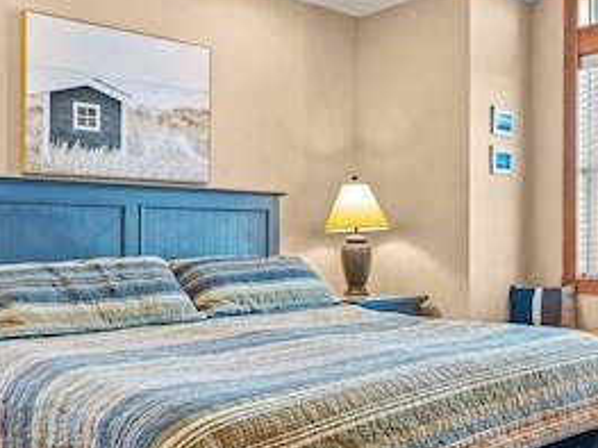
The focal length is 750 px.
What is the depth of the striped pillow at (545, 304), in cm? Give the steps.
Opposite edges: (507, 305), (575, 307)
Real span ≈ 39.8 cm
Apparent span = √((575 − 507)² + (307 − 305)²) = 68 px
Distance = focal length × real span ÷ apparent span = 750 × 39.8 ÷ 68 = 439.0 cm
